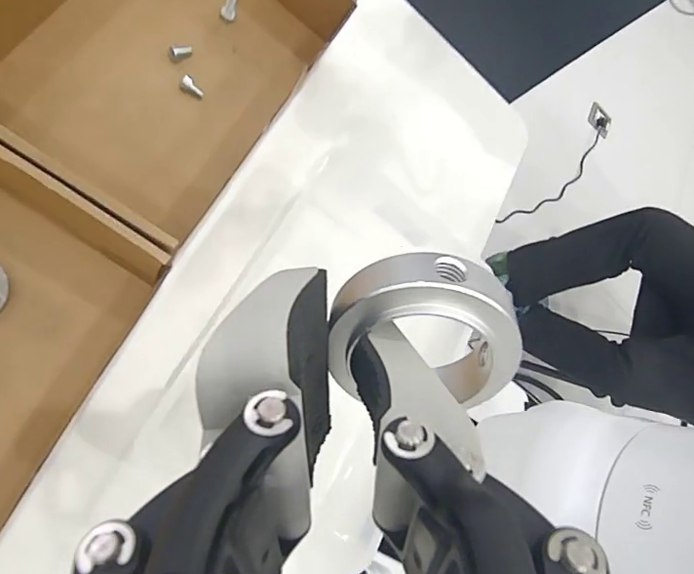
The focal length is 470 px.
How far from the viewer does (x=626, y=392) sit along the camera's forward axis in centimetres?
110.8

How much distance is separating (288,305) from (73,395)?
1.070 ft

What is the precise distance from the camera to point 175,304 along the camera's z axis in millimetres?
406

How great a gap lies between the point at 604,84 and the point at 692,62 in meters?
0.92

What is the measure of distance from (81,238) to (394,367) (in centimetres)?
35.5

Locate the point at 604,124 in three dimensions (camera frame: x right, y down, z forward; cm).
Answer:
(110.5, -69.6, 202.0)

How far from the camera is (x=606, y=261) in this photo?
1255 millimetres

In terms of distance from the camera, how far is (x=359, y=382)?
0.409 ft

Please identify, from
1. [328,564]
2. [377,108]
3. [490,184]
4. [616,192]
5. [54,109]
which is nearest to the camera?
[54,109]

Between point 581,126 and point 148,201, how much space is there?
1992mm

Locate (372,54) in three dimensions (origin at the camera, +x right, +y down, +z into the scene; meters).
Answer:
(0.030, -0.271, 0.557)

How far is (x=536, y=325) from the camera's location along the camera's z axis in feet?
4.34

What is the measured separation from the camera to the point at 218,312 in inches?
16.56

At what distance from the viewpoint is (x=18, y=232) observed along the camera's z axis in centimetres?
35.9

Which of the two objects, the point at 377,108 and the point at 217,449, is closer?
the point at 217,449

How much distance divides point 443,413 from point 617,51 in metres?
2.65

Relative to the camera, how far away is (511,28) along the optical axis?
117.0cm

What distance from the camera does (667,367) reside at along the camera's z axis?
1.08 m

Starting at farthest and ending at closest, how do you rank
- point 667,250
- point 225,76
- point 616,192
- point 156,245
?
point 616,192 → point 667,250 → point 225,76 → point 156,245

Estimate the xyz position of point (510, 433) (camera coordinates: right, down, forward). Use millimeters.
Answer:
(183, 165, 514)

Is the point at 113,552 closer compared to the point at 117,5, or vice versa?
the point at 113,552

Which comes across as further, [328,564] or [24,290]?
[328,564]
